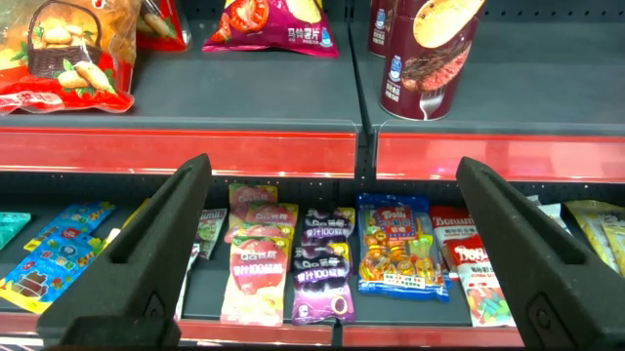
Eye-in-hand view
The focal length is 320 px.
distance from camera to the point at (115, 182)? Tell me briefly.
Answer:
About 29.9 inches from the camera.
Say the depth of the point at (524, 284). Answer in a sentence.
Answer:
It's roughly 3.4 inches from the lens.
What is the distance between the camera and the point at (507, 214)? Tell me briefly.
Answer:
3.7 inches from the camera.
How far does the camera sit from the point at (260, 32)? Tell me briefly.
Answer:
About 14.8 inches.
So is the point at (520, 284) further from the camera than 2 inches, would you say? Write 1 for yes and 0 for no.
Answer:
1
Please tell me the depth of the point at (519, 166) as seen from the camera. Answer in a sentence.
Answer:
It's roughly 10.9 inches from the lens.
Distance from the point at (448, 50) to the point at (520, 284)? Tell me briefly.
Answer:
Just about 8.0 inches.
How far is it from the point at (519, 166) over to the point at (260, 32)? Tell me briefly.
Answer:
About 12.0 inches apart.
